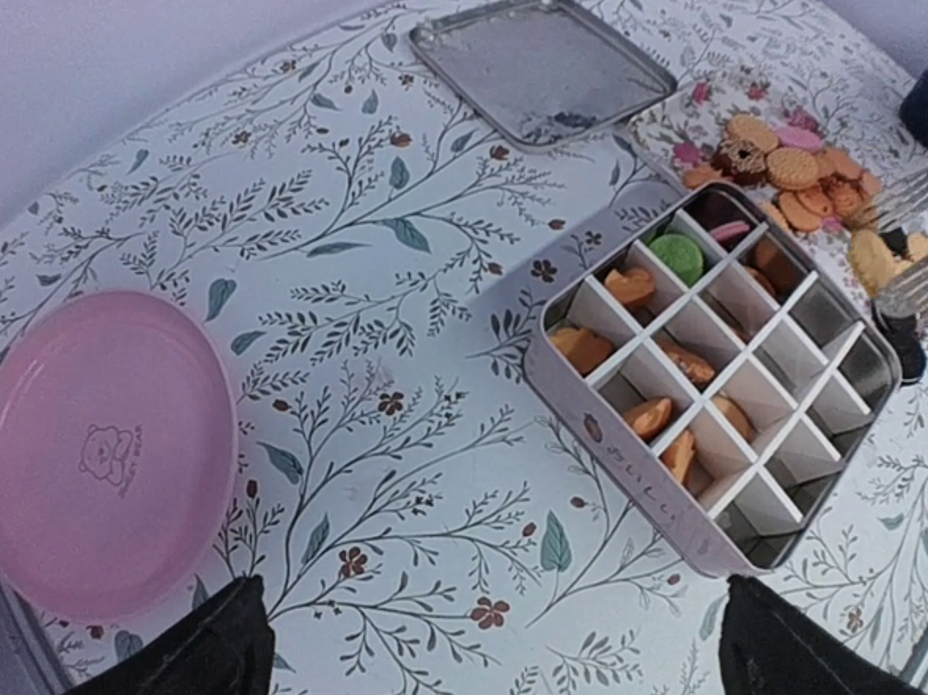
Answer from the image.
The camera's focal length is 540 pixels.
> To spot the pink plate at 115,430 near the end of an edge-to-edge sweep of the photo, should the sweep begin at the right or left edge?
right
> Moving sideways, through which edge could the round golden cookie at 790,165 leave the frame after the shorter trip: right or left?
right
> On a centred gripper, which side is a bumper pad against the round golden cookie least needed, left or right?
left
